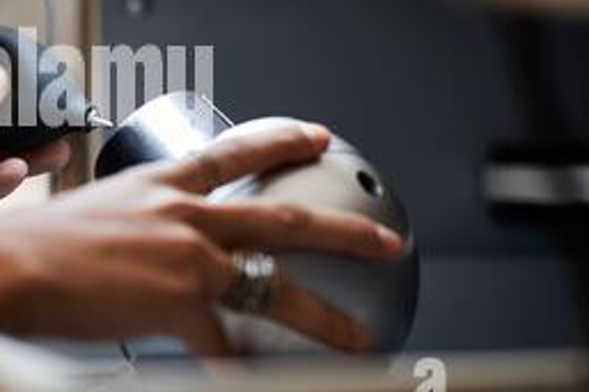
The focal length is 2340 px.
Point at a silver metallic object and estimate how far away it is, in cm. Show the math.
Position in the image: (294, 186)
Endpoints: (140, 108), (413, 312)
Span in pixels = √((413 - 140)² + (312 - 108)²) = 341 px
Real span ≈ 14.0 cm
Depth = focal length × real span / span in pixels = 2340 × 14.0 / 341 = 96.1 cm
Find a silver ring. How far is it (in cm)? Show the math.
Position in the image: (250, 283)
Endpoints: (244, 312), (260, 253)
Span in pixels = √((260 - 244)² + (312 - 253)²) = 61 px
Real span ≈ 2.4 cm
Depth = focal length × real span / span in pixels = 2340 × 2.4 / 61 = 92.1 cm
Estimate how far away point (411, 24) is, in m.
1.393
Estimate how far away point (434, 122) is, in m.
1.411
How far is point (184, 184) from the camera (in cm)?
92.7
